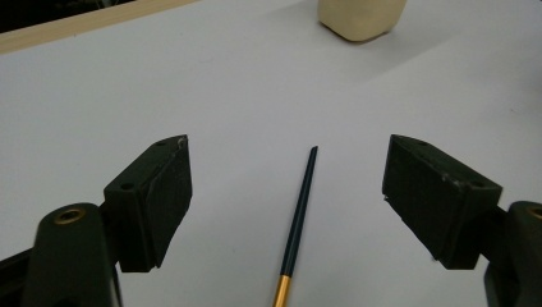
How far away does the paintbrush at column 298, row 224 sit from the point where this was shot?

About 19.2 centimetres

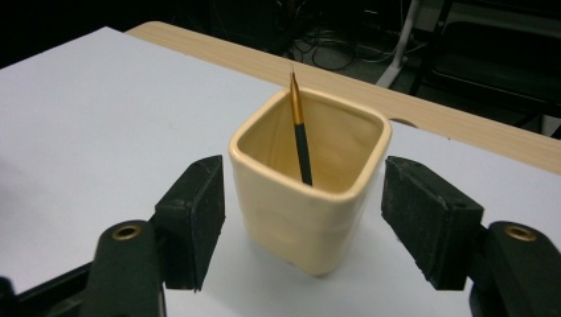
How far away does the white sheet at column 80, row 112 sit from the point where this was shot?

About 36.4 centimetres

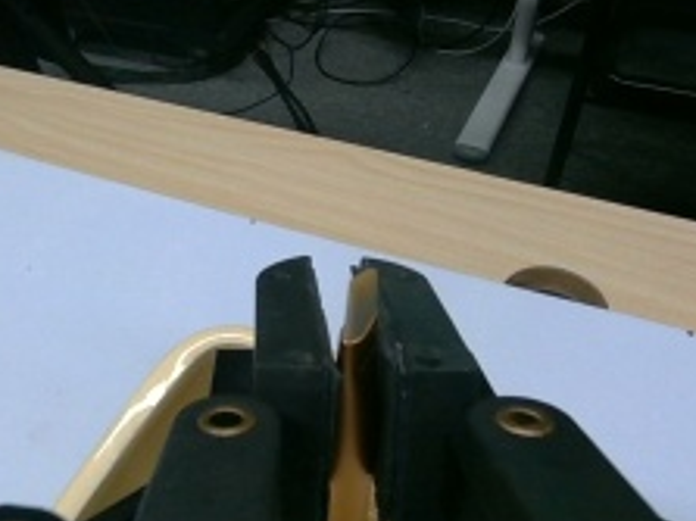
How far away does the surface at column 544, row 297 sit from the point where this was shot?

About 30.6 centimetres

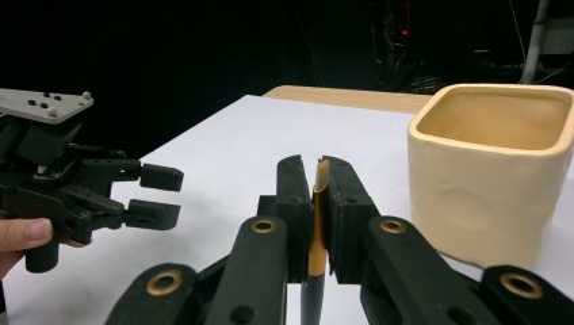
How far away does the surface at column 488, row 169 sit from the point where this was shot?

About 16.4 centimetres

